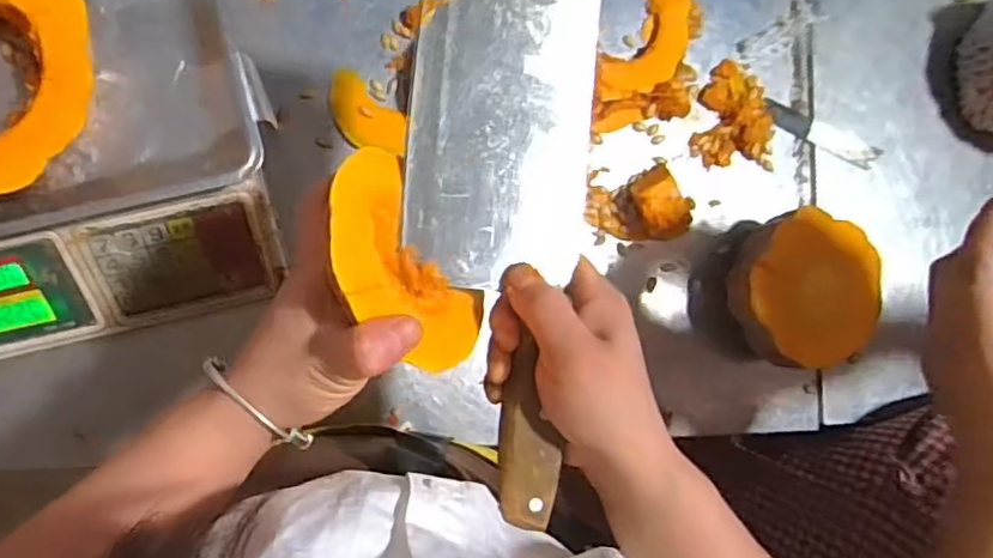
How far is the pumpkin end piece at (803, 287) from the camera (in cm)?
56.7
